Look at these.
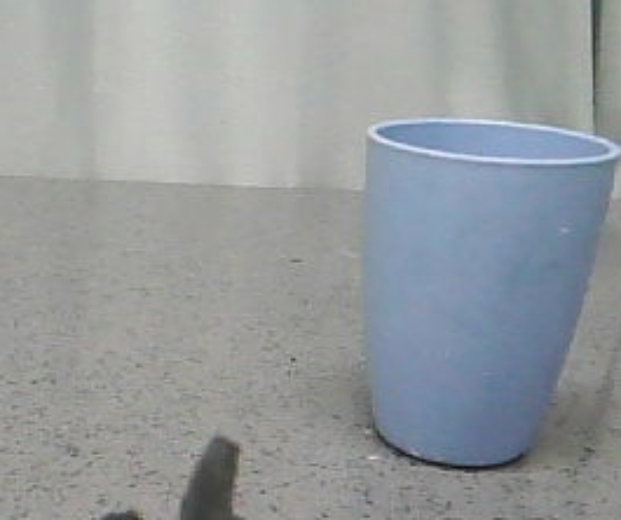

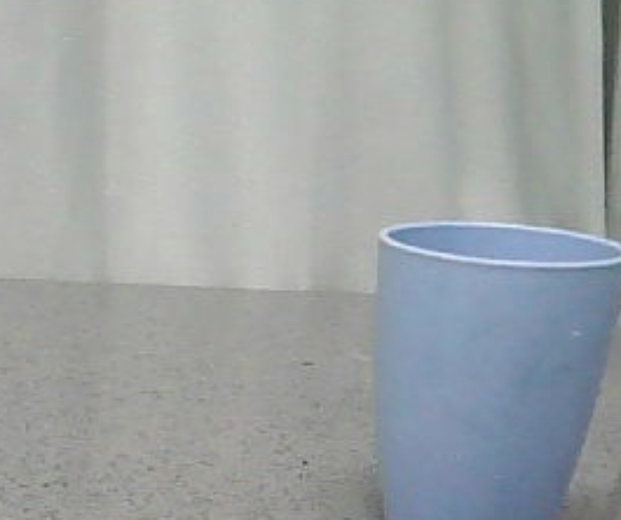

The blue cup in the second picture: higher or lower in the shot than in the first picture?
lower

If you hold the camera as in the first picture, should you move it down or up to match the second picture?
up

